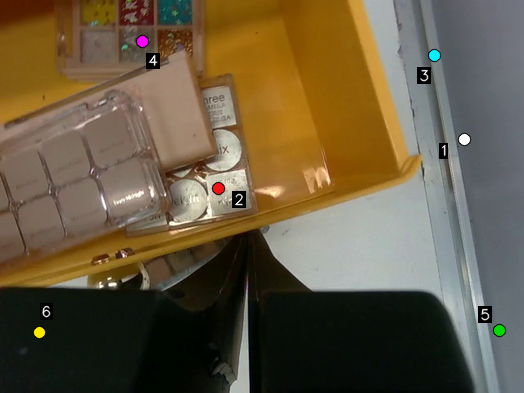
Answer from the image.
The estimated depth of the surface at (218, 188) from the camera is 6.1 inches.
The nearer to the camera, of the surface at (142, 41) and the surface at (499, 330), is the surface at (142, 41).
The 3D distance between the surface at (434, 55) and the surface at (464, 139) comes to 3.3 inches.
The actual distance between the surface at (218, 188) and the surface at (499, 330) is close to 10.9 inches.
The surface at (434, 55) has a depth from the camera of 11.5 inches.
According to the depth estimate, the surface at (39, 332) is 1.2 inches from the camera.
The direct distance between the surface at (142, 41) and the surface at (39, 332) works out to 6.7 inches.
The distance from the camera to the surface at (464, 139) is 11.3 inches.
